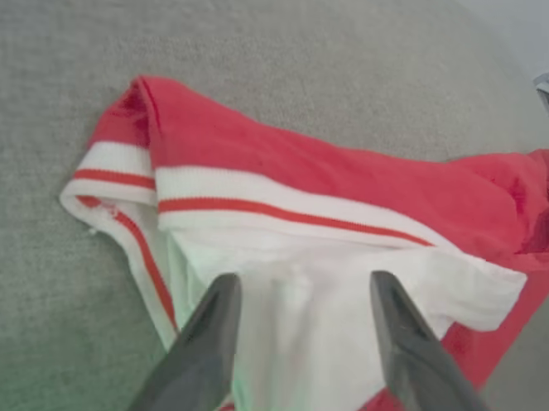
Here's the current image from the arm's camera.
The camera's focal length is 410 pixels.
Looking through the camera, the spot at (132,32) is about 0.173m away.
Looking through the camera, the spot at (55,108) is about 0.144m away.
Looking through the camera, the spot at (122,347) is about 0.127m away.
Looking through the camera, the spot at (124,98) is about 0.153m away.
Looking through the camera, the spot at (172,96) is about 0.156m away.
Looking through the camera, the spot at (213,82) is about 0.183m away.
